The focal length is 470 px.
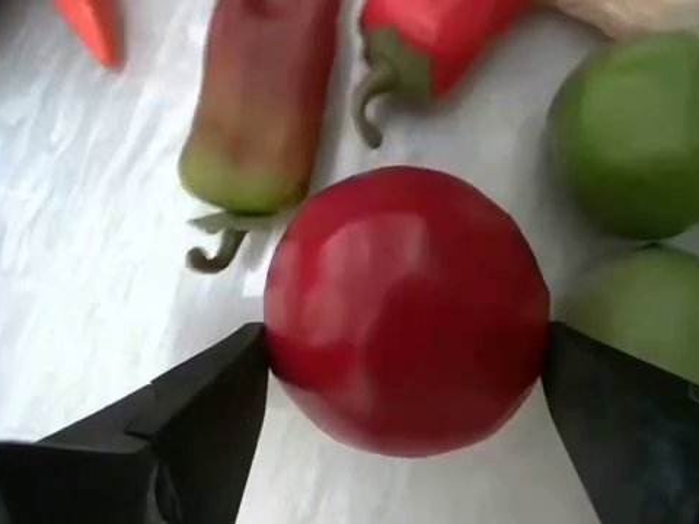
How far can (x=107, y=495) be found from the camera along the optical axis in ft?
0.168

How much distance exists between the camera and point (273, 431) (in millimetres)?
146

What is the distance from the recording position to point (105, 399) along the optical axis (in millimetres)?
149

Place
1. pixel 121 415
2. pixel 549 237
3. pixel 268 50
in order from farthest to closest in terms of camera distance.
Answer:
pixel 549 237
pixel 268 50
pixel 121 415

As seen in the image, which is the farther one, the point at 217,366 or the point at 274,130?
the point at 274,130

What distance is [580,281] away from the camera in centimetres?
13.9

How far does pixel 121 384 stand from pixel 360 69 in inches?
4.84

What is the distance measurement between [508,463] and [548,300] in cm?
6.7

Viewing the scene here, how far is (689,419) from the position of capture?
62 mm

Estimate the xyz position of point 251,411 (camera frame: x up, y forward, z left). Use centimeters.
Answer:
(-2.9, 9.3, 1.9)

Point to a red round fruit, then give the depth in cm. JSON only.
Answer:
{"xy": [401, 306], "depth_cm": 8.6}

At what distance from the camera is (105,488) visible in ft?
0.167

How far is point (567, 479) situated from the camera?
141mm

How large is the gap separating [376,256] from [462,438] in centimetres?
4.2

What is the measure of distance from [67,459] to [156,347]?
108 mm

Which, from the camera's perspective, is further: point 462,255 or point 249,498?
point 249,498

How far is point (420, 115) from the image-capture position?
143mm

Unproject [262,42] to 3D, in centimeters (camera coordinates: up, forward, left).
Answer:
(5.2, 11.3, 2.1)
